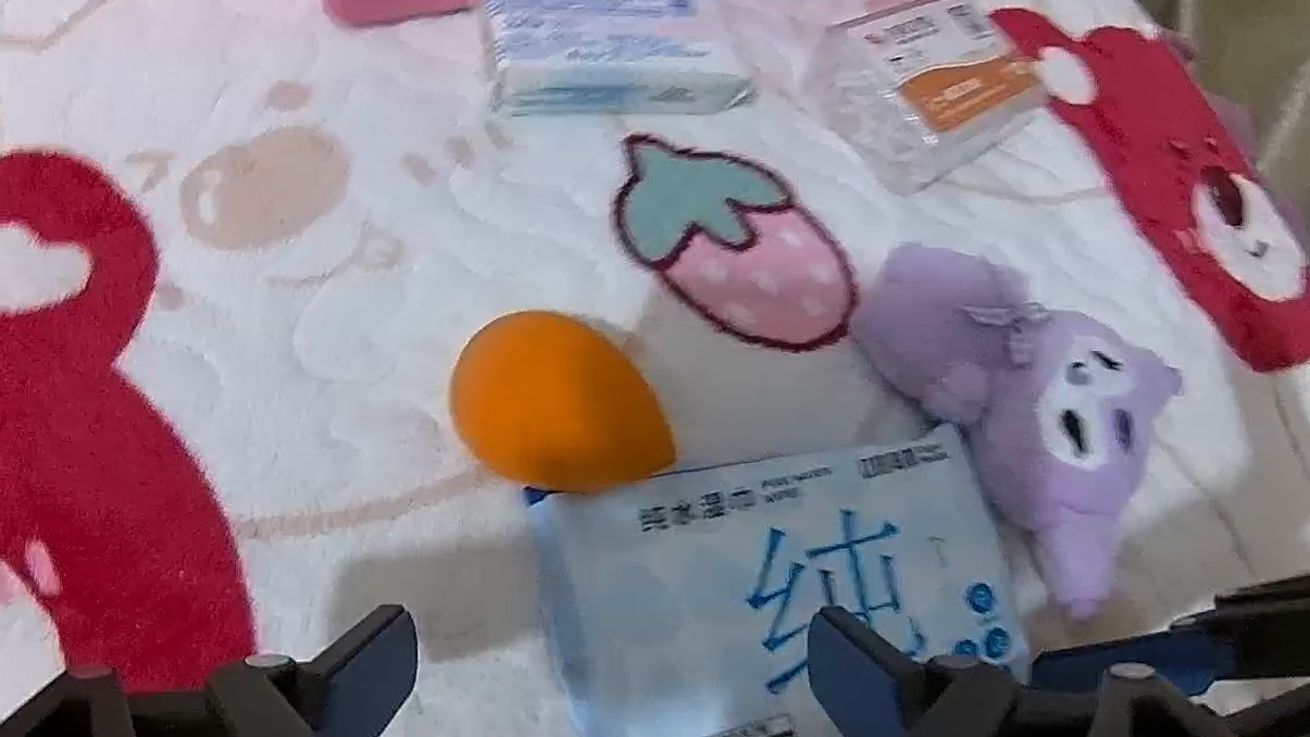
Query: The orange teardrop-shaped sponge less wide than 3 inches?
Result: yep
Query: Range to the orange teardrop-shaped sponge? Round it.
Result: 7 inches
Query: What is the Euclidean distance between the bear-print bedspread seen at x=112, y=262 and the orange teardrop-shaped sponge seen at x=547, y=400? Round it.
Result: 5 inches
